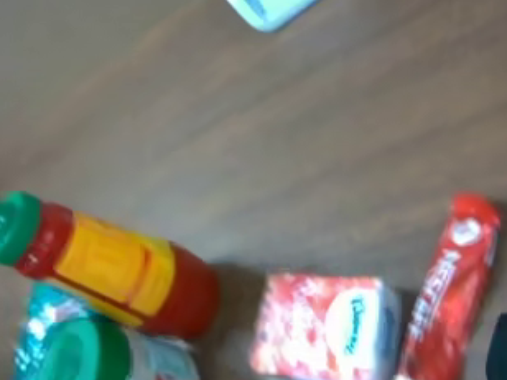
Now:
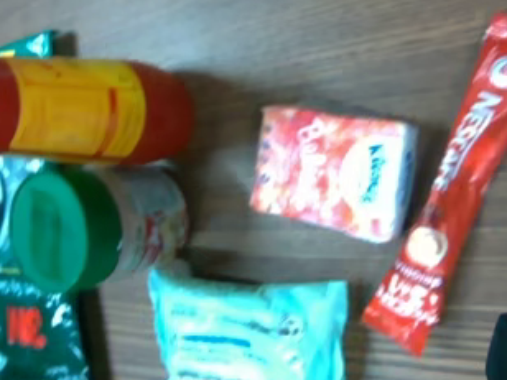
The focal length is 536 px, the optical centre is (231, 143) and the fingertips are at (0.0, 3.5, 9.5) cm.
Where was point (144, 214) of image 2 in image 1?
[155, 372]
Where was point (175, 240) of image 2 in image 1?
out of view
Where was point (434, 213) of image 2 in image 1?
[411, 363]
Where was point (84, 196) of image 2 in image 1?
[104, 335]
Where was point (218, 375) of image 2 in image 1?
out of view
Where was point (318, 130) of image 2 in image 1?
[310, 289]
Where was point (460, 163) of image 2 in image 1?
[433, 315]
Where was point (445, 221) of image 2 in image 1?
[422, 372]
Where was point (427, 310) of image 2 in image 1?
out of view
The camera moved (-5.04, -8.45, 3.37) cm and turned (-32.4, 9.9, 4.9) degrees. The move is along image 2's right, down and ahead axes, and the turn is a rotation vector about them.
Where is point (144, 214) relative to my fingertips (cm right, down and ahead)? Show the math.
Same point in image 1: (155, 372)
Lens distortion: small
Without the rotation = (155, 372) rotated by (32.4, -9.9, -4.9) degrees = (71, 67)
Parallax in y = 67 - 214 = -147 px
Pixels from centre = 67 - 143 = -76 px
Depth = (focal length · move down - pixels from centre · move ahead) / parallax = (536 · (-8.45) - (-76) · 3.37) / (-147) = (-4529.2 - (-256.12)) / (-147) = -4273.08 / (-147) = 29.1 cm
Right of the camera = (x - centre x) · depth / focal length = (144 - 231) · 29.1 / 536 = -4.7 cm
Down from the camera = (y - centre y) · depth / focal length = (214 - 143) · 29.1 / 536 = 3.9 cm
Offset = (right, down, depth) - fingertips = (-4.7, 3.9, 29.1) - (0.0, 3.5, 9.5) = (-4.7, 0.4, 19.6) cm
Is that point where the fingertips would close? no
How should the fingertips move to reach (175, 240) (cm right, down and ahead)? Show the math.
Same point in image 1: out of view, so can't triangulate
Depth by eye ≈ 31.8 cm
Right of the camera = (x - centre x) · depth / focal length = (175 - 231) · 31.8 / 536 = -3.3 cm
Down from the camera = (y - centre y) · depth / focal length = (240 - 143) · 31.8 / 536 = 5.8 cm
Offset = (right, down, depth) - fingertips = (-3.3, 5.8, 31.8) - (0.0, 3.5, 9.5) = (-3.3, 2.3, 22.3) cm
Is that point where the fingertips would close? no
